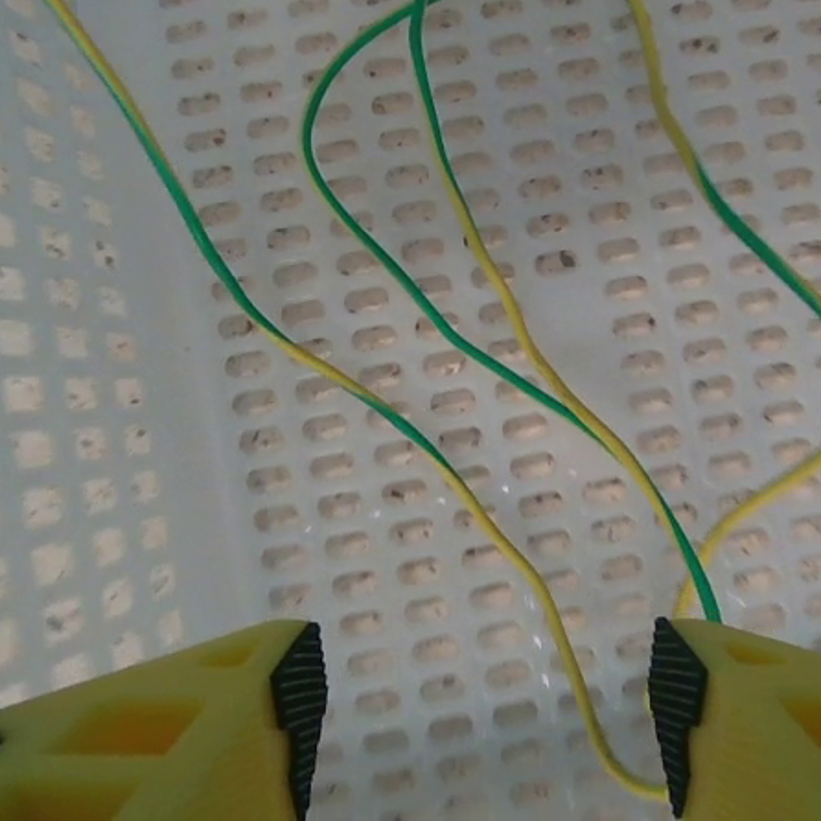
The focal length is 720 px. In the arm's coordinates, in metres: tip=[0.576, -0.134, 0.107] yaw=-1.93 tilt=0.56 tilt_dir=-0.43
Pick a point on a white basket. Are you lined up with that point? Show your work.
White basket: at (98, 503)
Where the gripper would land: (471, 564)
Error right in the image ≈ -0.073 m
Error up in the image ≈ 0.018 m
Image right, in the arm's axes = (cos(yaw), sin(yaw)) = (cos(-1.93), sin(-1.93)) = (-0.352, -0.936)
Image up, in the arm's axes = (-sin(yaw), cos(yaw)) = (0.936, -0.352)
Move = error right · image right + error up · image up = -0.073 · (-0.352, -0.936) + 0.018 · (0.936, -0.352) = (0.043, 0.062) m
Goal = tip + move = (0.576, -0.134) + (0.043, 0.062) = (0.619, -0.072) m
Distance to move = √(0.043² + 0.062²) = 0.075 m
Lined up (within 0.02 m)? 0.075 ≥ 0.02, so no
